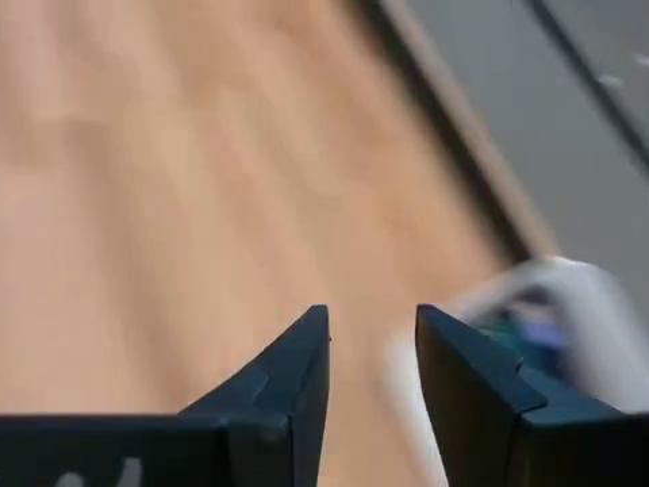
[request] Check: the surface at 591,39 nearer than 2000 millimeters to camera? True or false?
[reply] True.
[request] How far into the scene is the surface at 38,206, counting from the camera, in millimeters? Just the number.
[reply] 331
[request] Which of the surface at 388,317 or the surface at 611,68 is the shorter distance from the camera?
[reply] surface at 388,317
